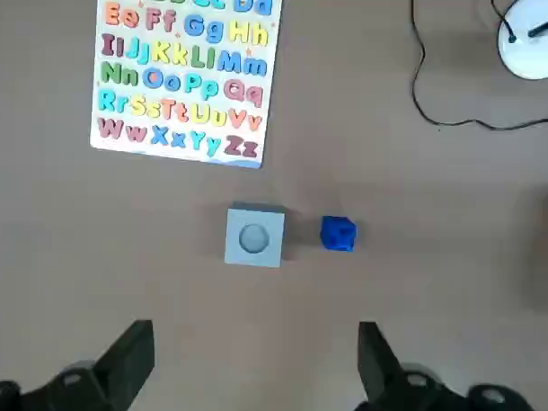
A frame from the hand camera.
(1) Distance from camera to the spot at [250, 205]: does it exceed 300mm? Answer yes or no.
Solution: Yes
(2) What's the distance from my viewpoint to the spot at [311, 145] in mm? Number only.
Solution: 612
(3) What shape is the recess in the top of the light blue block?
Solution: Round, like a circle
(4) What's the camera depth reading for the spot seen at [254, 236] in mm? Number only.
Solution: 569
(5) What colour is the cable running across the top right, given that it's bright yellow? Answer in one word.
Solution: Black
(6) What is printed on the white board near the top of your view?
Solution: It has colourful pairs of upper- and lower-case letters printed in rows.
